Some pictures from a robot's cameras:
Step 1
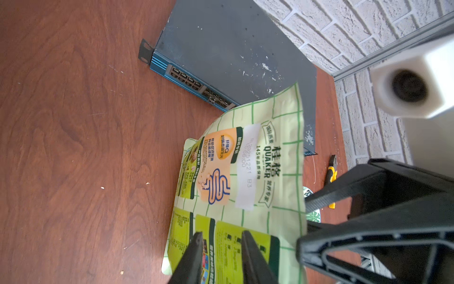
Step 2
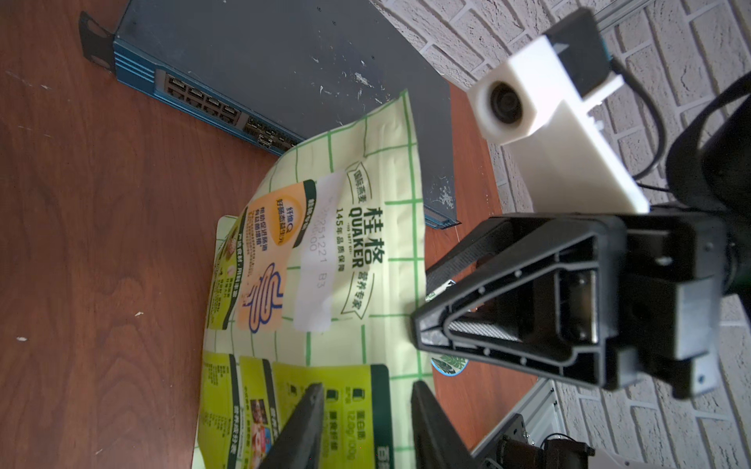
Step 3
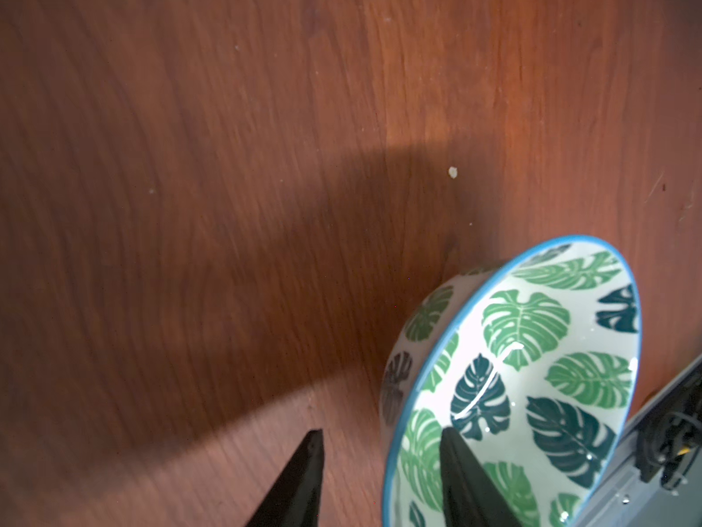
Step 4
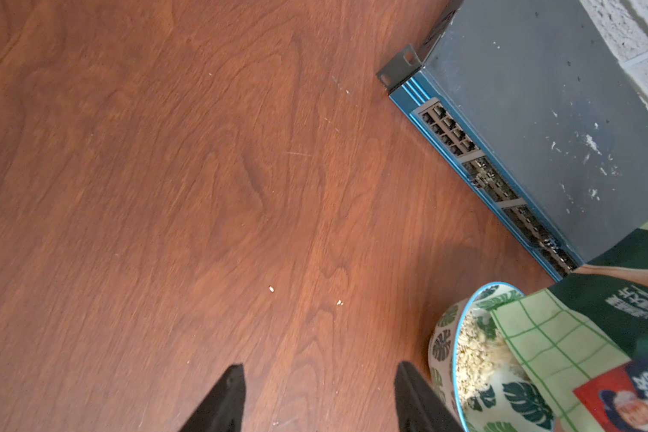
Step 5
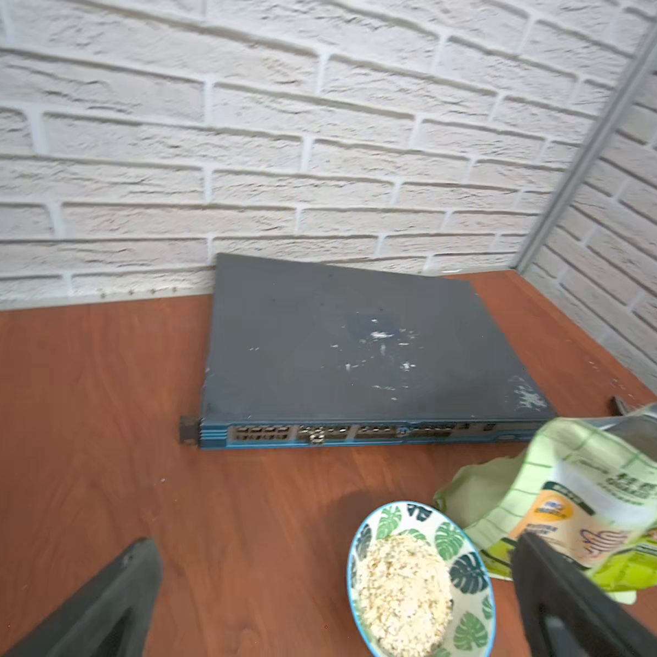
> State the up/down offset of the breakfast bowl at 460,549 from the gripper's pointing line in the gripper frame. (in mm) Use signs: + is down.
212
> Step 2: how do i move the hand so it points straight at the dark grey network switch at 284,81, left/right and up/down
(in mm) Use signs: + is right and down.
[-91, -104]
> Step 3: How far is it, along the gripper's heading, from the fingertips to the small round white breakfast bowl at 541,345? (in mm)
48
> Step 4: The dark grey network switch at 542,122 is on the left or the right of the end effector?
right
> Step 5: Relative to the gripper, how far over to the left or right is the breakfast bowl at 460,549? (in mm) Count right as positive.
106
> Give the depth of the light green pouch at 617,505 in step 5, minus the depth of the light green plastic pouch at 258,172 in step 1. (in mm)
116
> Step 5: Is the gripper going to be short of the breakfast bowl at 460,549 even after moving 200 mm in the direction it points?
no
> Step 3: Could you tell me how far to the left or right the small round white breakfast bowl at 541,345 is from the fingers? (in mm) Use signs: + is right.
74
